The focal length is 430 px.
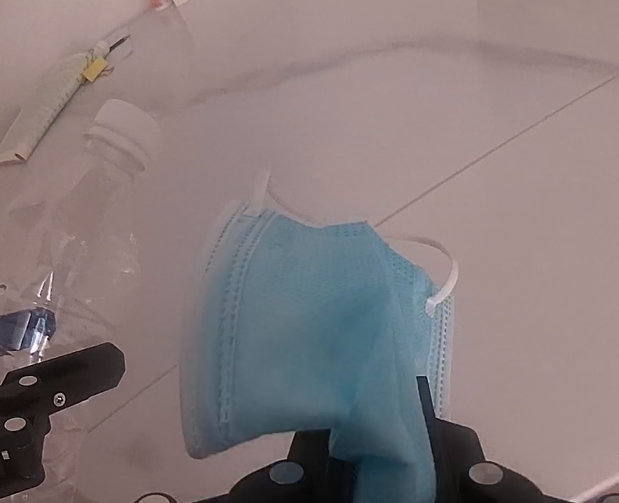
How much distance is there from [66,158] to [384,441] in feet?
1.995

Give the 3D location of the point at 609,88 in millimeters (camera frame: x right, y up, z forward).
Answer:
(268, 160, 308)

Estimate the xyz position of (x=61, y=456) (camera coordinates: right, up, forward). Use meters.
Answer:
(-0.223, -0.166, 0.297)

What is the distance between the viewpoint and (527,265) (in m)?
0.255

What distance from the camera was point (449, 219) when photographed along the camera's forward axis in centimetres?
29.1

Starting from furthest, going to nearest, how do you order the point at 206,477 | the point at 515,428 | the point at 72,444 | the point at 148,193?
the point at 148,193
the point at 72,444
the point at 206,477
the point at 515,428

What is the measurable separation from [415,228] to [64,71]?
2.450ft

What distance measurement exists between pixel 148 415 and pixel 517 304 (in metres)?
0.271

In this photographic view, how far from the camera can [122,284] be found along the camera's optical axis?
36.6 centimetres

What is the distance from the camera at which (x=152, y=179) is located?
427mm

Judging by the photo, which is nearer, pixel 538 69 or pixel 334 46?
pixel 538 69

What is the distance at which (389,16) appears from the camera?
0.459 meters

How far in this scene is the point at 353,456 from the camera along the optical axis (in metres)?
0.082

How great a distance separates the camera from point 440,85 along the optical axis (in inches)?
14.39

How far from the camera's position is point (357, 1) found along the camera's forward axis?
1.648 feet

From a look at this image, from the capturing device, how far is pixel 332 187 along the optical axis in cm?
34.0

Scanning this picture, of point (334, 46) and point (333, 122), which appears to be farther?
point (334, 46)

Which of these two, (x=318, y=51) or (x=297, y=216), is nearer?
(x=297, y=216)

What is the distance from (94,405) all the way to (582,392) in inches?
14.10

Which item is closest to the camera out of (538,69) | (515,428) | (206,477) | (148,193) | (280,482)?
(280,482)

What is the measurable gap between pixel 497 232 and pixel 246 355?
0.768ft

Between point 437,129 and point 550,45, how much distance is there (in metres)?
0.179

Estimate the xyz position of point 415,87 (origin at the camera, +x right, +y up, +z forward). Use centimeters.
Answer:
(9.4, 15.4, 37.3)
